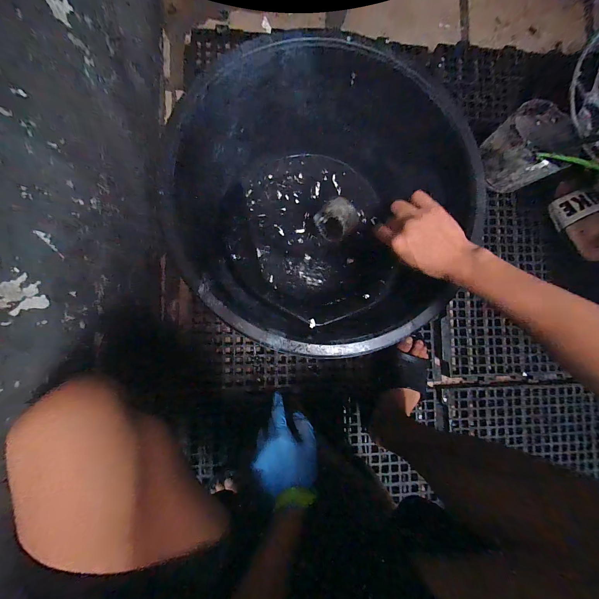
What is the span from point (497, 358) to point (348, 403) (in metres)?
0.408

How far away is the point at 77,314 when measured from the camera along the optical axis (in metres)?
0.374

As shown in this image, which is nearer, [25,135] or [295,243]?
[25,135]

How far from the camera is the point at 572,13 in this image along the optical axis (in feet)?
2.622

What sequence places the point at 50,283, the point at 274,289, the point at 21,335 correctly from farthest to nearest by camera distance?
the point at 274,289 > the point at 50,283 > the point at 21,335

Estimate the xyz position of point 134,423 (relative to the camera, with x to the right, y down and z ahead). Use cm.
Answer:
(-20.4, 15.3, 32.7)

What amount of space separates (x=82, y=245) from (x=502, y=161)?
0.851m

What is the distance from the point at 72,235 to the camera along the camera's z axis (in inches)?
14.39

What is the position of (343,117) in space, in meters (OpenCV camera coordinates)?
(0.100, -0.421, 0.611)

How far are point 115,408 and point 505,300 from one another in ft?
1.570

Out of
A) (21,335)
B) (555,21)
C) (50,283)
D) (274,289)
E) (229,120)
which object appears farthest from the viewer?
(555,21)

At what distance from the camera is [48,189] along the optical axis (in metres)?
0.329

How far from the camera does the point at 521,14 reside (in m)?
0.786

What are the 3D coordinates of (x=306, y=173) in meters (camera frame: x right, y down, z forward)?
(0.018, -0.311, 0.655)

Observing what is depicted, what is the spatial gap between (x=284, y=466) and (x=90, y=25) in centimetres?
75.2

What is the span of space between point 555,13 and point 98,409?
1.481 m

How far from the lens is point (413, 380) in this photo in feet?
1.978

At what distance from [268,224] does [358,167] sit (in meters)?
0.263

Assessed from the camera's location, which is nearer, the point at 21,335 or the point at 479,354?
the point at 21,335

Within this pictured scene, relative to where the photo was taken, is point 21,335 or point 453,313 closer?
point 21,335

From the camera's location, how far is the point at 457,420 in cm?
66.9

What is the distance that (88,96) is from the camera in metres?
0.407

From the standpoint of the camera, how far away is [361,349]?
0.418 metres
